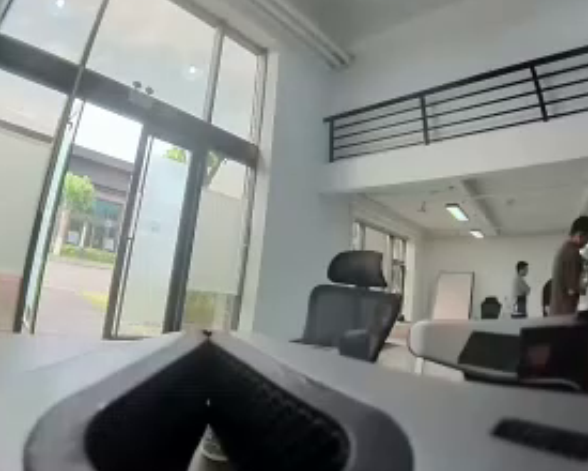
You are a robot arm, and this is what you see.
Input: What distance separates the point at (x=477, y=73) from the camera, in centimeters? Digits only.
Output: 374
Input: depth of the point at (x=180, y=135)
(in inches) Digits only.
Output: 128
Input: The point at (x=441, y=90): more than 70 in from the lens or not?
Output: Yes
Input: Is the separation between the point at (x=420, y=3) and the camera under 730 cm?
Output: Yes
